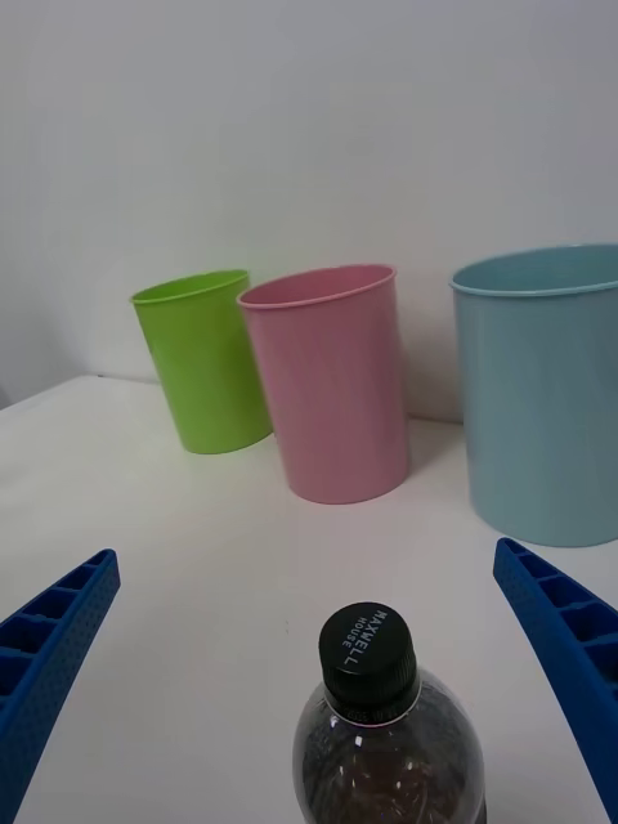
What's the black cap at pixel x=370, y=657's width?

Roughly 1.1 inches

Range to the black cap at pixel x=370, y=657?

Roughly 6.0 inches

Estimate the distance that separates the bottle at pixel x=386, y=755 and the black cap at pixel x=370, y=657.

Roughly 1.4 inches

At what distance from the camera does the bottle at pixel x=386, y=755 appear?

Roughly 6.3 inches

